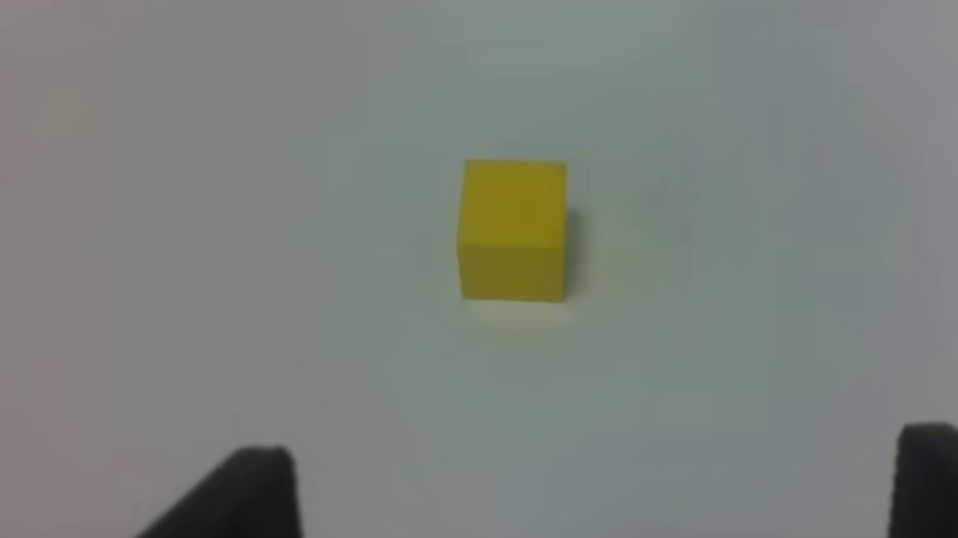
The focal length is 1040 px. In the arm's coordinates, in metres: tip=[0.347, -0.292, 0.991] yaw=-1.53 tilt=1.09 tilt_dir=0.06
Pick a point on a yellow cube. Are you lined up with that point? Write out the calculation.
Yellow cube: at (511, 228)
Spot straight below the gripper: below the image
Offset right in the image ≈ -0.015 m
Offset up in the image ≈ 0.190 m
Image right, in the arm's axes = (cos(yaw), sin(yaw)) = (cos(-1.53), sin(-1.53)) = (0.041, -0.999)
Image up, in the arm's axes = (-sin(yaw), cos(yaw)) = (0.999, 0.041)
Move = offset right × image right + offset up × image up = -0.015 × (0.041, -0.999) + 0.190 × (0.999, 0.041) = (0.189, 0.023) m
Goal = tip + move = (0.347, -0.292) + (0.189, 0.023) = (0.536, -0.269) m
Distance to move = √(0.189² + 0.023²) = 0.190 m
Lined up (within 0.02 m)? 0.190 ≥ 0.02, so no
